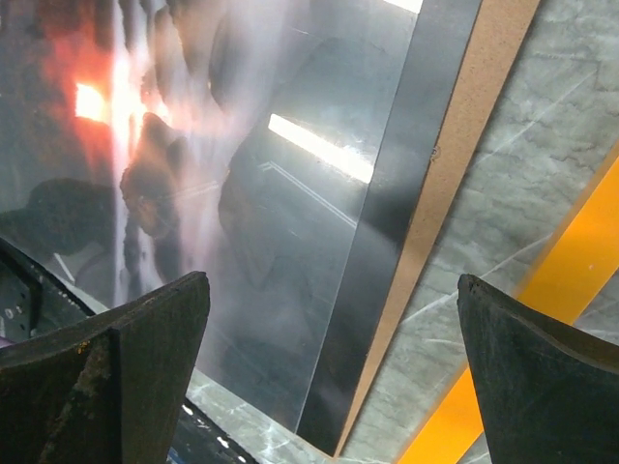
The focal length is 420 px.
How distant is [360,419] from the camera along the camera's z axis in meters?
0.233

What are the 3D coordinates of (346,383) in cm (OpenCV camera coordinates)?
(2.0, 8.2, 22.6)

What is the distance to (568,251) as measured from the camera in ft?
0.456

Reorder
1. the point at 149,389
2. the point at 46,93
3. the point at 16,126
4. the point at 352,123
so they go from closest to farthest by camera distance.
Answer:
the point at 149,389 < the point at 352,123 < the point at 46,93 < the point at 16,126

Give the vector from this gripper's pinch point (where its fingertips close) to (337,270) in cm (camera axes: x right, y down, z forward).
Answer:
(0.6, 0.1, 5.8)

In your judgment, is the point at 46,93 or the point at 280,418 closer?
the point at 280,418

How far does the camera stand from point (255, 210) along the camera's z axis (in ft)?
0.729

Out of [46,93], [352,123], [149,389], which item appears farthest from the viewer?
[46,93]

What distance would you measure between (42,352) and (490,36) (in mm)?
156

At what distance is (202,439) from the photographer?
324 mm

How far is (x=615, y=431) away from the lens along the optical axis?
0.057m

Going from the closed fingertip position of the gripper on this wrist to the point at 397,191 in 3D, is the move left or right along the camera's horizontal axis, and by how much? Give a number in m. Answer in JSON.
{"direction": "right", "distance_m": 0.030}

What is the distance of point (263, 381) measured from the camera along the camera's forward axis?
25.9 cm

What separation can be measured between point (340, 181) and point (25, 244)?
306 millimetres

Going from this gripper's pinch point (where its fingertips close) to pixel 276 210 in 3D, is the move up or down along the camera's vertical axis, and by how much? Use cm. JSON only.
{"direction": "up", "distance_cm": 2.9}

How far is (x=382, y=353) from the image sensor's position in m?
0.208

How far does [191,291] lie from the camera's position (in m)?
0.135

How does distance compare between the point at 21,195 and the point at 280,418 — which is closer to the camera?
the point at 280,418

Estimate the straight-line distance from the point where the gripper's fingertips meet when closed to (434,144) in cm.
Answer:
6.9

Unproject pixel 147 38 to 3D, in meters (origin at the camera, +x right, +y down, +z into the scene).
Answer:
(-0.084, -0.101, 0.226)

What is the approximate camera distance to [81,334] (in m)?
0.093

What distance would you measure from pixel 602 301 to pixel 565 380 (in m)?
0.103

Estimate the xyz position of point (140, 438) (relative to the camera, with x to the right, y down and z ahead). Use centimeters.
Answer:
(-4.0, 5.0, 10.5)

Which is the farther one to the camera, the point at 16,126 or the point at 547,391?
the point at 16,126

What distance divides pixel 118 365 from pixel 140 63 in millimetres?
190

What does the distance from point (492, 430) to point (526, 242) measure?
0.260ft

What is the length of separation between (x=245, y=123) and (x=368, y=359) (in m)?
0.134
